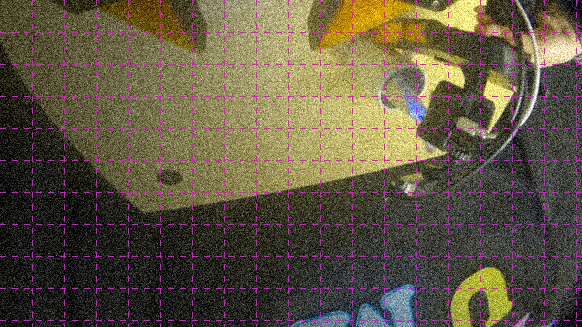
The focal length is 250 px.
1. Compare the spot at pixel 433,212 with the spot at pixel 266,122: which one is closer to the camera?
the spot at pixel 266,122
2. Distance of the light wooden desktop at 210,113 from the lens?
around 340 millimeters
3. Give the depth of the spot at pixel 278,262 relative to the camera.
around 515 millimeters
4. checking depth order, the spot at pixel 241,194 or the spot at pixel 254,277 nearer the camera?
the spot at pixel 254,277
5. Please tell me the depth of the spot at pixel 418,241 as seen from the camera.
around 597 millimeters
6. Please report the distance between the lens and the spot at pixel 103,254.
around 446 millimeters
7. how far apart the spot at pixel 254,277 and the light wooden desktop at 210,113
around 404 millimeters
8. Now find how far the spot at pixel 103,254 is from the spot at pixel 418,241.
around 845 millimeters
